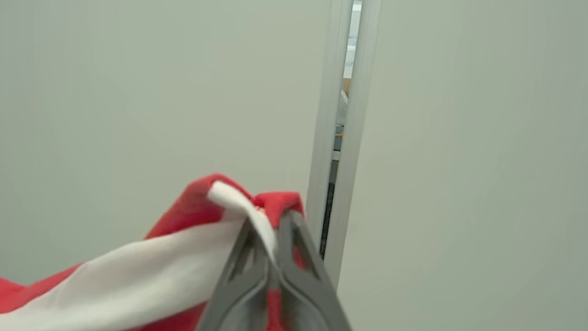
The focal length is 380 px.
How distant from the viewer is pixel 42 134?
79.3 cm

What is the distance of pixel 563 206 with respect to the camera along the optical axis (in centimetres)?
63.2

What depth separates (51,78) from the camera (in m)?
0.785

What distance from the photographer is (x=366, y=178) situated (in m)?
0.687

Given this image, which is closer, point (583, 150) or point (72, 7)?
point (583, 150)

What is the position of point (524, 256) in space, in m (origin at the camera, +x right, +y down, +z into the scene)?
(0.372, 0.149, 0.640)

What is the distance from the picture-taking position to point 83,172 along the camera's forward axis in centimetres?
77.8

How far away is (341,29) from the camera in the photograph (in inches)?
27.22

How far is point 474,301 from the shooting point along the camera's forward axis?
65.2 cm

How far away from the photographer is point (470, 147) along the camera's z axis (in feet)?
2.156

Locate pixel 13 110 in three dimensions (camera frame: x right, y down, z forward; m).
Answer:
(-0.616, -0.122, 0.803)

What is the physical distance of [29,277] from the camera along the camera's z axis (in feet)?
2.640

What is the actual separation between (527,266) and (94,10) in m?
0.922

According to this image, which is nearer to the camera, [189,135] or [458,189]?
[458,189]

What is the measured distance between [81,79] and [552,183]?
0.882 metres

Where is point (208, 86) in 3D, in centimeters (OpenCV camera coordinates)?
(-16.1, -14.8, 73.0)

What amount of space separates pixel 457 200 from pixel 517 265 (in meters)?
0.140

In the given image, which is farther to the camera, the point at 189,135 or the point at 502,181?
the point at 189,135

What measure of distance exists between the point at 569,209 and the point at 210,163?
0.603 metres

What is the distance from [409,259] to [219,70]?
483mm
